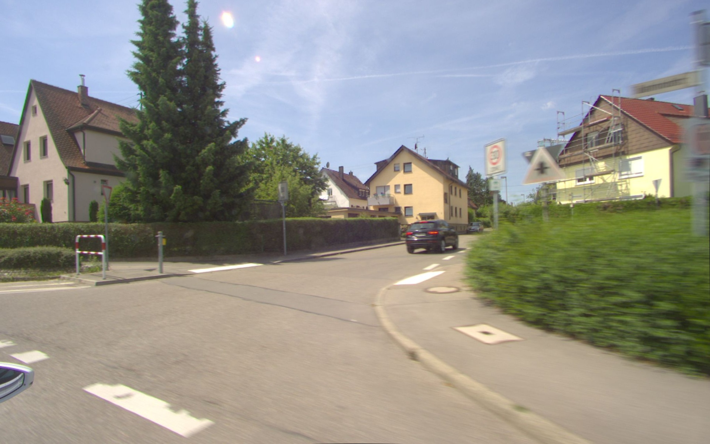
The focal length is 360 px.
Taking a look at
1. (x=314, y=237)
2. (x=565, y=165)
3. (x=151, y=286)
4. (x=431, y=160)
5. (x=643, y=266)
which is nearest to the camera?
(x=643, y=266)

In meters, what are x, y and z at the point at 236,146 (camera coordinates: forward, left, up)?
(16.63, 5.46, 3.62)

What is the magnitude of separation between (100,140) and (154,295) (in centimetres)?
2104

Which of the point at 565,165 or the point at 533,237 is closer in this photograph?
the point at 533,237

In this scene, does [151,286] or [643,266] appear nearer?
[643,266]

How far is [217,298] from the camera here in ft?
25.7

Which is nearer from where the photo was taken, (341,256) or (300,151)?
(341,256)

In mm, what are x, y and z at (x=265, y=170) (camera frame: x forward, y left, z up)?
(24904, 6163, 3826)

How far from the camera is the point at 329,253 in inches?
735

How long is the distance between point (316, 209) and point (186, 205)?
978cm

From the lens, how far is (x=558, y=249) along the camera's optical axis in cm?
474

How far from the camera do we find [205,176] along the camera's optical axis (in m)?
15.5

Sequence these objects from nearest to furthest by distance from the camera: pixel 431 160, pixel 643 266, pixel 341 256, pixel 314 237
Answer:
pixel 643 266
pixel 341 256
pixel 314 237
pixel 431 160

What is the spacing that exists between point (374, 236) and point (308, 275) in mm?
15890

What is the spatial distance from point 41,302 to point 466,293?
8631 mm

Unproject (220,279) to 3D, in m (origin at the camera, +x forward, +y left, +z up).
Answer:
(10.68, 3.97, -1.43)

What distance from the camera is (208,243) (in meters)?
15.8

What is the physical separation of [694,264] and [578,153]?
32.1 m

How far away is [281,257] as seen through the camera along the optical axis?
1677cm

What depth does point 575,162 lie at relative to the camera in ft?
105

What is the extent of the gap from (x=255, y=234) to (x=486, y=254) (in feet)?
41.9

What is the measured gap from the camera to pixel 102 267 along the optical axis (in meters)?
12.8

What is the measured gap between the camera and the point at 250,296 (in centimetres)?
800
